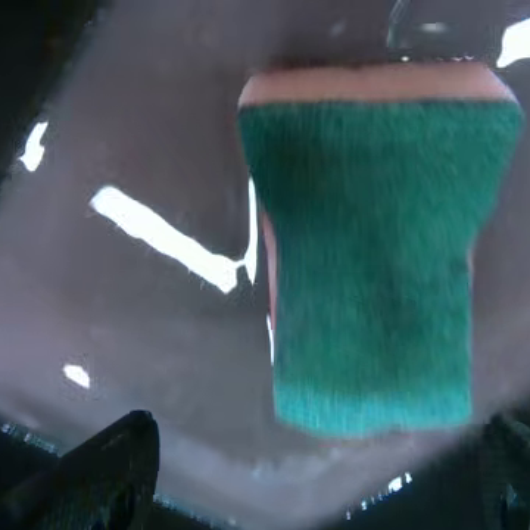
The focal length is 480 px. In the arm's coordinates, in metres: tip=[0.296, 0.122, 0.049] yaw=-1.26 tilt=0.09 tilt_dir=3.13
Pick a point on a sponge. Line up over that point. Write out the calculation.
Sponge: at (379, 252)
Spot straight below the gripper: (319, 341)
Gap right in the image ~ 0.013 m
Gap up in the image ~ 0.025 m
Image right, in the arm's axes = (cos(yaw), sin(yaw)) = (cos(-1.26), sin(-1.26)) = (0.306, -0.952)
Image up, in the arm's axes = (-sin(yaw), cos(yaw)) = (0.952, 0.306)
Move = gap right * image right + gap up * image up = 0.013 * (0.306, -0.952) + 0.025 * (0.952, 0.306) = (0.028, -0.005) m
Goal = tip + move = (0.296, 0.122) + (0.028, -0.005) = (0.324, 0.117) m
Length of the move = sqrt(0.028**2 + (-0.005)**2) = 0.028 m
Lined up to begin with (within 0.02 m)? 0.028 >= 0.02, so no
